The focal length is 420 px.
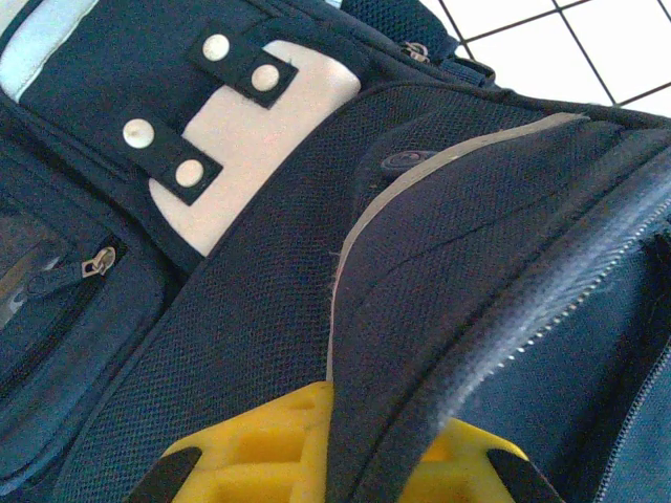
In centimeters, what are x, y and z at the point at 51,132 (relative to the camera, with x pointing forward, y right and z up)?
(19.4, -13.3, 5.8)

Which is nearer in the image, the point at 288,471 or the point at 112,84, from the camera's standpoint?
the point at 288,471

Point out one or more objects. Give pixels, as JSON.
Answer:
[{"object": "backpack", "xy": [440, 241]}]

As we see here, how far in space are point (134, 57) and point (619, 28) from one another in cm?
40.0

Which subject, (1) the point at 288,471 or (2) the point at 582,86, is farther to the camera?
(2) the point at 582,86

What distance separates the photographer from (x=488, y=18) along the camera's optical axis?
0.349 metres

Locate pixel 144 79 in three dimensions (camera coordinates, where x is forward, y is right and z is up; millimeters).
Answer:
(201, -93, 86)

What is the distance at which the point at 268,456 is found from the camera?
7.3 cm

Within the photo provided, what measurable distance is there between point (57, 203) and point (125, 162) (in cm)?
3.6

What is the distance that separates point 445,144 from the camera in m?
0.152

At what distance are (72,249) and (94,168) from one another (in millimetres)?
39

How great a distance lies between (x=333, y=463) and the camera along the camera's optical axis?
0.061 m

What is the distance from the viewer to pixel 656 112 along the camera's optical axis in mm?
352

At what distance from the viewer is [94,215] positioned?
190 mm

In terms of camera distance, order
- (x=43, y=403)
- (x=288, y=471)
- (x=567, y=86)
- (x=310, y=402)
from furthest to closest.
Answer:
(x=567, y=86) → (x=43, y=403) → (x=310, y=402) → (x=288, y=471)

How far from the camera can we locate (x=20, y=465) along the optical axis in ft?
0.517

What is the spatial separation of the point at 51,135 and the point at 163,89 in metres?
0.057

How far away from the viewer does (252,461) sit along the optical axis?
0.232 ft
